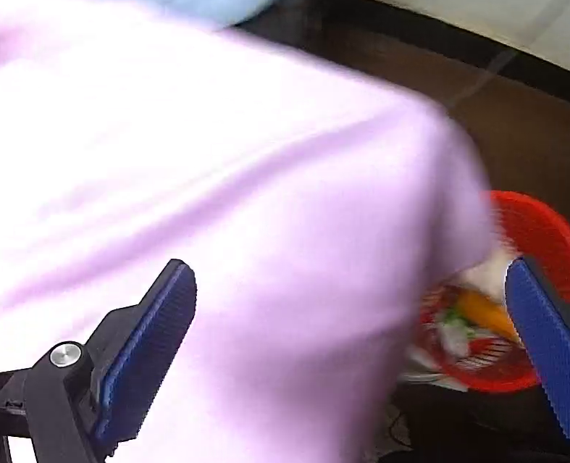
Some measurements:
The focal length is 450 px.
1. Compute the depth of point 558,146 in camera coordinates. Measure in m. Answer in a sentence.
From the viewpoint of this photo, point 558,146 is 1.050 m away.
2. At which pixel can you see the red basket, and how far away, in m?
558,243, 0.426 m
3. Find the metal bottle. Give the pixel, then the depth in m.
I can't answer that: there isn't a metal bottle in the photo.
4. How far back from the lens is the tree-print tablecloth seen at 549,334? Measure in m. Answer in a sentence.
This image doesn't seem to have a tree-print tablecloth in it.
